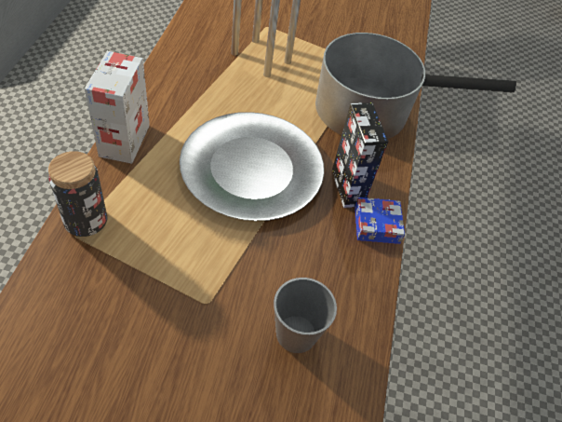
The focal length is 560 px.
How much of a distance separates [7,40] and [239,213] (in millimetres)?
1883

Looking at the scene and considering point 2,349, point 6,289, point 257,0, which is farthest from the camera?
point 257,0

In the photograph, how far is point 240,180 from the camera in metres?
1.017

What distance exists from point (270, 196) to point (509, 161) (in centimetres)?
174.3

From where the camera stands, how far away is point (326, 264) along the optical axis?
0.936 metres

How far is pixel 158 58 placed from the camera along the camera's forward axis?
47.49 inches

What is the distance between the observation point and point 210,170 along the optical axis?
1.023 m

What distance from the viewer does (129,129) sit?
96.4cm

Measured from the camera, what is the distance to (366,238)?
0.968 metres

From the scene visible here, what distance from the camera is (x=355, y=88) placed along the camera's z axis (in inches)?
47.59

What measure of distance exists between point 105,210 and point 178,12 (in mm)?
614

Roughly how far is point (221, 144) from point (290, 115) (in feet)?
0.546

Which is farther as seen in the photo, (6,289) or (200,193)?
(200,193)

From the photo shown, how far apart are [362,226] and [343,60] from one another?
415 millimetres

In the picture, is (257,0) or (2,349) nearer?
(2,349)

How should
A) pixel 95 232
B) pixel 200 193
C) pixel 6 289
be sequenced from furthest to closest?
pixel 200 193 > pixel 95 232 > pixel 6 289

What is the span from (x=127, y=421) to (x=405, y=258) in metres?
1.461

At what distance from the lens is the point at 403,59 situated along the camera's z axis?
1154 millimetres

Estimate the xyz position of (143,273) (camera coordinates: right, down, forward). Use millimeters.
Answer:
(-217, 99, 886)

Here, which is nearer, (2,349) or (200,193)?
(2,349)

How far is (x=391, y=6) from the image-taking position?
4.691ft

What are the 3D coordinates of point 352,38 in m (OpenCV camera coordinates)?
(0.145, -0.352, 1.148)

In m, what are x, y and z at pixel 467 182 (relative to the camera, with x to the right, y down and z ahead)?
(0.767, -0.119, 2.317)
